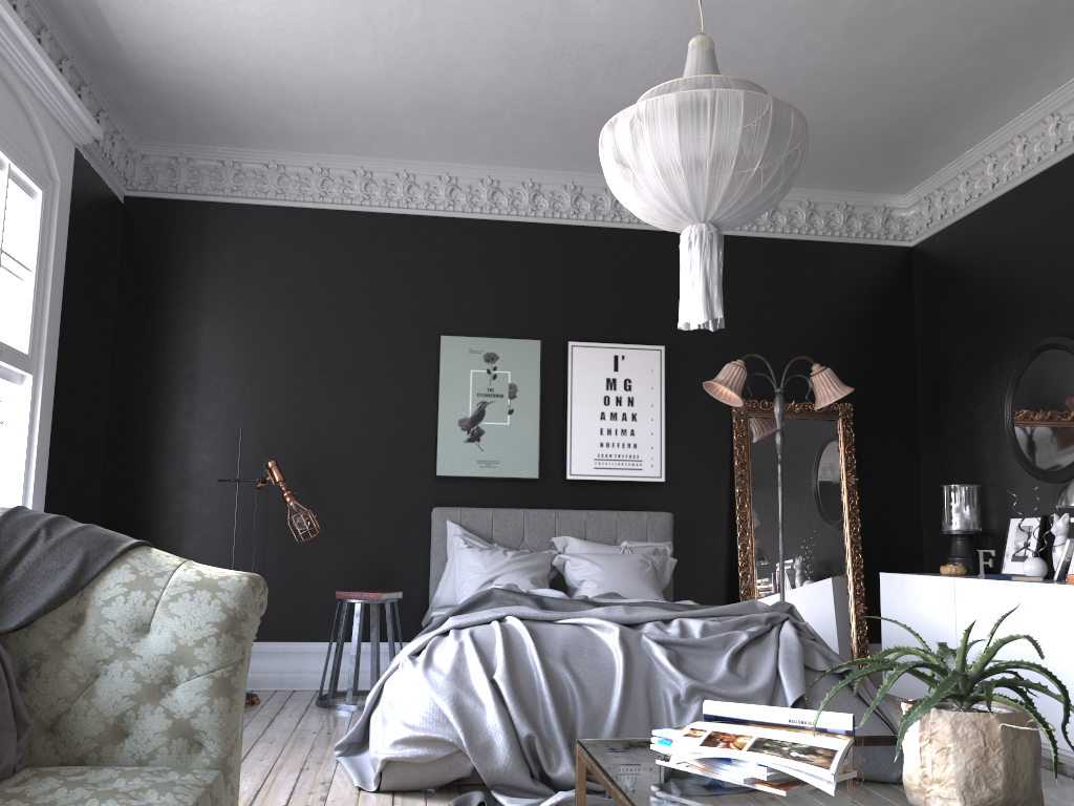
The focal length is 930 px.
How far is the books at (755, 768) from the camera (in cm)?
197.0
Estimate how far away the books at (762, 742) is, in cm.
191.0
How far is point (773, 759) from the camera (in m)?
1.950
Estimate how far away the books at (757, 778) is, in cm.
192.8
